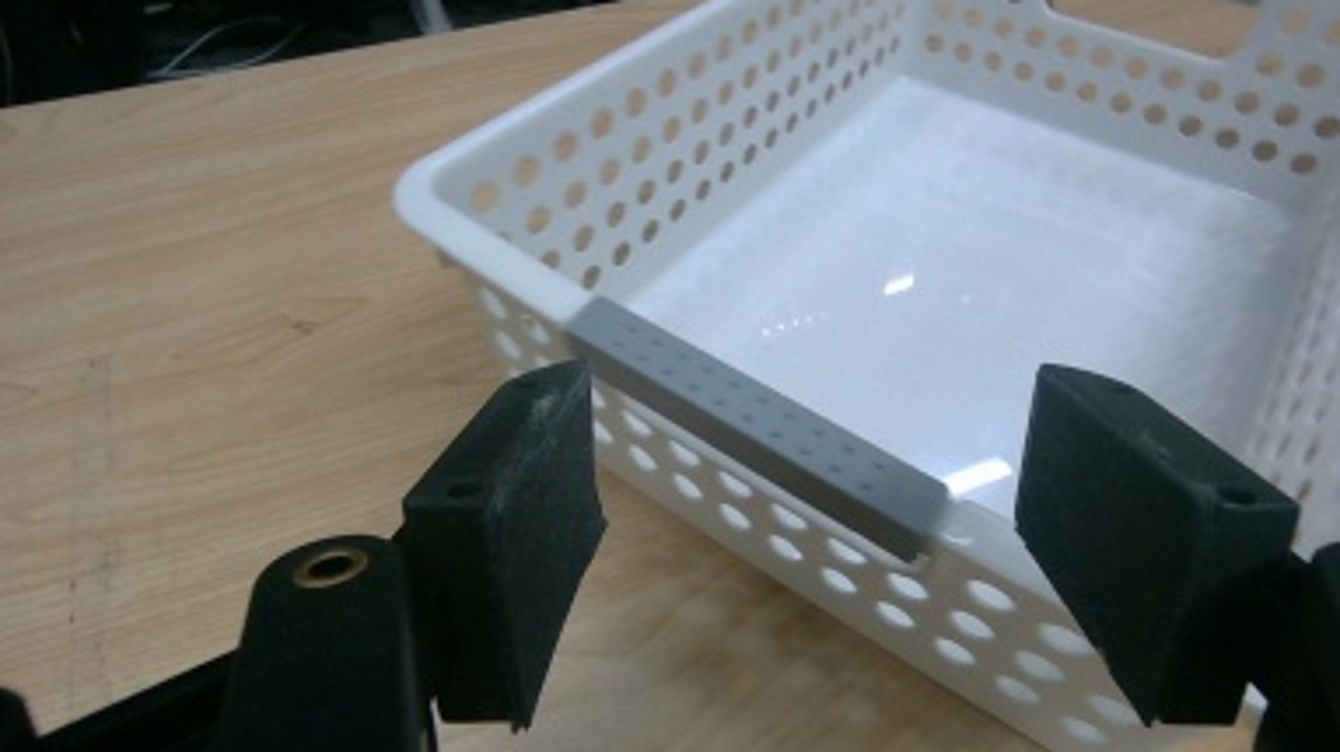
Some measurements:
### How long is the grey strip from one end to the other (inches)? A rough figure will do. Number only.
3

